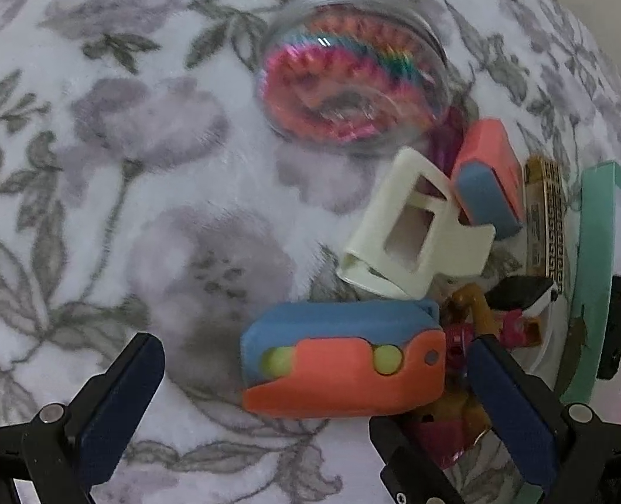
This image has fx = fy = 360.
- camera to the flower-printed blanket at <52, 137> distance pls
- 119 millimeters
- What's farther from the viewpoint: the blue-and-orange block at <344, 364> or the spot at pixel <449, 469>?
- the spot at pixel <449, 469>
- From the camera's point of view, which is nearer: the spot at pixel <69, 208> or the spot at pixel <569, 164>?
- the spot at pixel <69, 208>
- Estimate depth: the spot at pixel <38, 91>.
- 117 millimeters
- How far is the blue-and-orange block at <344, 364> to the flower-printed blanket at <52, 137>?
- 148 millimeters
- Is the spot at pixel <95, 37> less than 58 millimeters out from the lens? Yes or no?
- no
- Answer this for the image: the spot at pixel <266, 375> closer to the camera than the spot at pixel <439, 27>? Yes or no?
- yes
